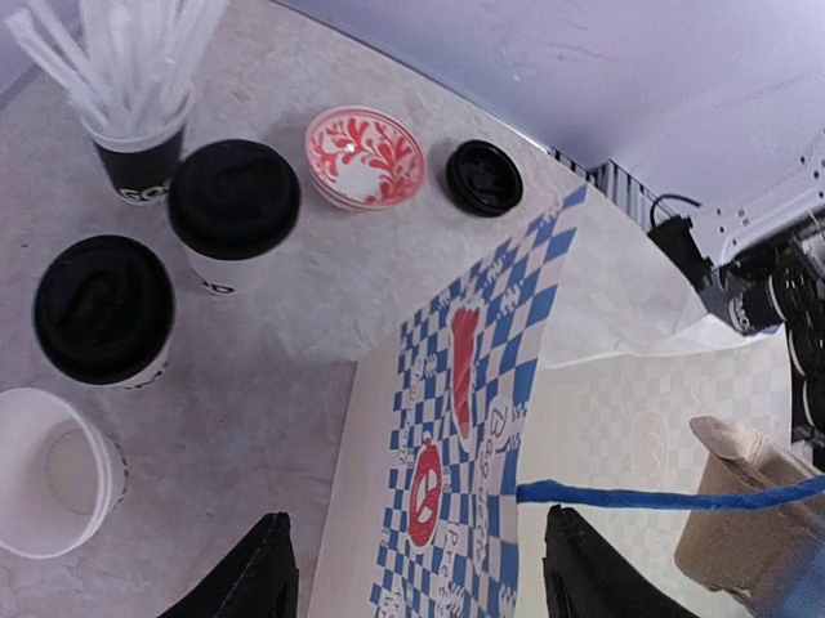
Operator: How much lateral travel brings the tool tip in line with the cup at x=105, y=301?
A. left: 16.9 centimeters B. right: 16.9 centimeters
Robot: A
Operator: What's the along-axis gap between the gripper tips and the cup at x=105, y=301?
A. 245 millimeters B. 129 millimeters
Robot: B
